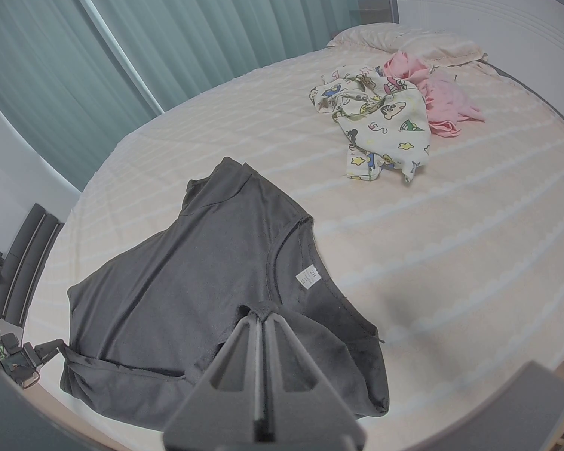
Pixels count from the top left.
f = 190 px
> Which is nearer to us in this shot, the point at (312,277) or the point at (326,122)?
point at (312,277)
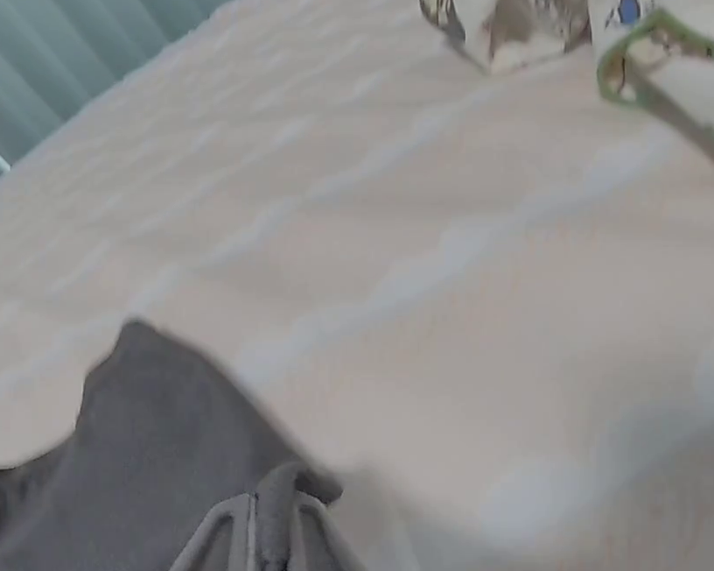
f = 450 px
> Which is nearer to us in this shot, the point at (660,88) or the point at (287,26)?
point at (660,88)
